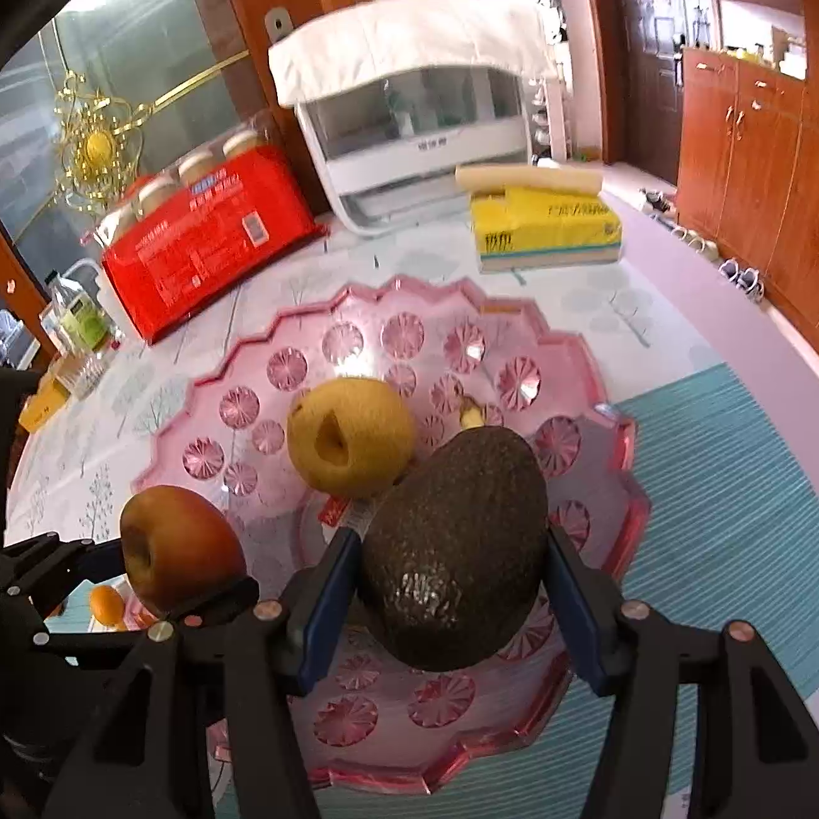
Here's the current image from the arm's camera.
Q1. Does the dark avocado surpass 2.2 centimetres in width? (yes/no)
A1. yes

